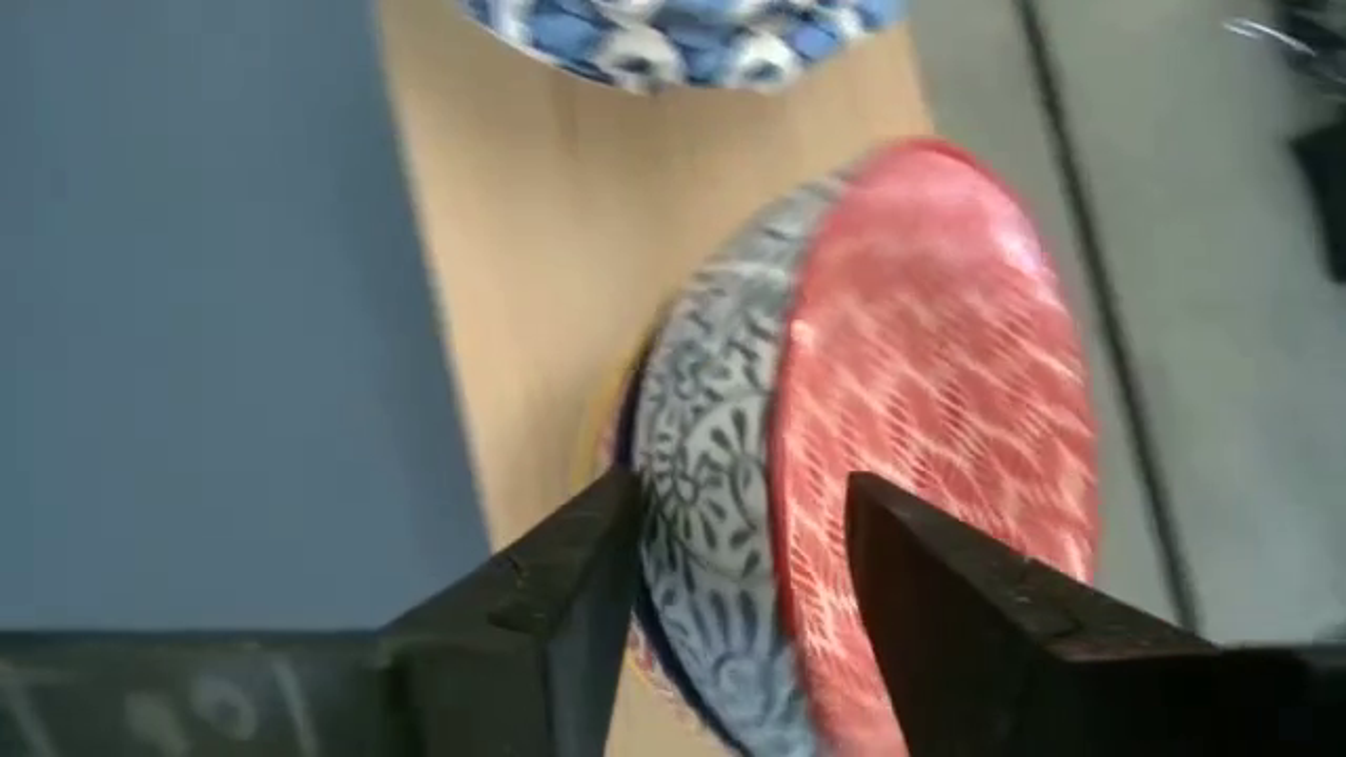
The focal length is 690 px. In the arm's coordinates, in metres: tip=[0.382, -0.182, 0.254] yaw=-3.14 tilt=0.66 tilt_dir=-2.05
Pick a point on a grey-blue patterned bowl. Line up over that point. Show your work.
Grey-blue patterned bowl: at (705, 484)
Going straight down, the gripper lands at: (746, 499)
Gap right in the image ≈ -0.010 m
Gap up in the image ≈ 0.002 m
Image right, in the arm's axes = (cos(yaw), sin(yaw)) = (cos(-3.14), sin(-3.14)) = (-1.000, -0.002)
Image up, in the arm's axes = (-sin(yaw), cos(yaw)) = (0.002, -1.000)
Move = gap right · image right + gap up · image up = -0.010 · (-1.000, -0.002) + 0.002 · (0.002, -1.000) = (0.010, -0.002) m
Target = tip + move = (0.382, -0.182) + (0.010, -0.002) = (0.392, -0.184) m
Distance to move = √(0.010² + (-0.002)²) = 0.010 m
Lined up before moving (within 0.02 m)? 0.010 < 0.02, so yes
